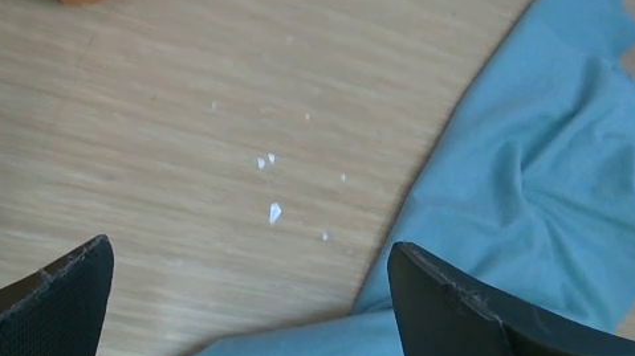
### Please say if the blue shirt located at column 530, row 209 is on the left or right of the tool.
Right.

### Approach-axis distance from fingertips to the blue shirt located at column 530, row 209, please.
About 19.0 cm.

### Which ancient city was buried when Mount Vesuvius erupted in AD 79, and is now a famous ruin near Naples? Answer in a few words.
The city of Pompeii

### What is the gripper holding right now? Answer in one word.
Nothing

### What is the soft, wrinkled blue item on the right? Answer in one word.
Cloth

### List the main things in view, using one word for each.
Table, cloth, flakes, gripper

